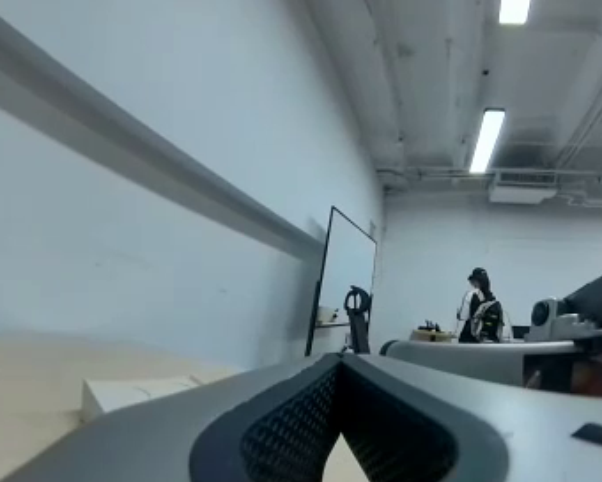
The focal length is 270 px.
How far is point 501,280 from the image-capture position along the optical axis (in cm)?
307.0

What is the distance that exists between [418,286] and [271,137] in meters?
3.053

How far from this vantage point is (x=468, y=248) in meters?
3.365

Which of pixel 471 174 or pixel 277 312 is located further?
pixel 471 174

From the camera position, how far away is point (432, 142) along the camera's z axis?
2.980 m

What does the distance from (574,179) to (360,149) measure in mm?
3211

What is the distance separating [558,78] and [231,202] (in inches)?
121.45

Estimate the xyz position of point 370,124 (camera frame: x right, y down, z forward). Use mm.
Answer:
(768, -1312, 2760)

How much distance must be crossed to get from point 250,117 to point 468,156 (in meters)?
2.972

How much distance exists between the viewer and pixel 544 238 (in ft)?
9.600

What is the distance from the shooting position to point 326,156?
6.690 ft

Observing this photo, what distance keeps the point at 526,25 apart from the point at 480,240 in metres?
2.816

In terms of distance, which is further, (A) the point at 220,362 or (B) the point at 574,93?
(B) the point at 574,93

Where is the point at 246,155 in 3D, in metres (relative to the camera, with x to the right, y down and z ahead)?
(-0.263, -0.404, 1.233)

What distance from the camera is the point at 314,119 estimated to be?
1.809m

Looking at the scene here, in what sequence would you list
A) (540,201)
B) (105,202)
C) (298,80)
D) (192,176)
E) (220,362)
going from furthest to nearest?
1. (540,201)
2. (298,80)
3. (220,362)
4. (192,176)
5. (105,202)

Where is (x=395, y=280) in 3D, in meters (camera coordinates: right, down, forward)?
(1.348, 0.592, 3.669)

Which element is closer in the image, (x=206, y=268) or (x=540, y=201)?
(x=206, y=268)

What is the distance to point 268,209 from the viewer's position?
1.450 metres

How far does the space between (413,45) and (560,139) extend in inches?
92.20

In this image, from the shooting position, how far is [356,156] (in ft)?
8.934

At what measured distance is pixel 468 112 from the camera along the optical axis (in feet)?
7.728

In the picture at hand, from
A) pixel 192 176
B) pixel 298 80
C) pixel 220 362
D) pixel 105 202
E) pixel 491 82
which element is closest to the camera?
pixel 105 202
